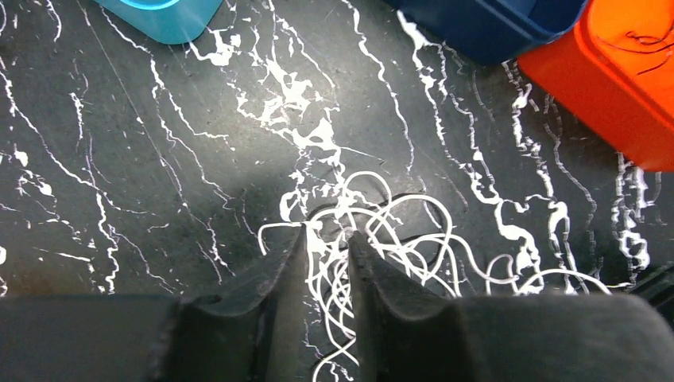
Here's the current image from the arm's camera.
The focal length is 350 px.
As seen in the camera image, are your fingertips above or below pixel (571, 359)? above
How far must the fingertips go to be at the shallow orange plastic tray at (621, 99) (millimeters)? 235 millimeters
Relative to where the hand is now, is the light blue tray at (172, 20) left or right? left
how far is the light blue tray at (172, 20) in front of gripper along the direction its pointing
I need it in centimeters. 11 centimeters
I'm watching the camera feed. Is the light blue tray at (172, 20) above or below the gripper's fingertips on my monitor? above
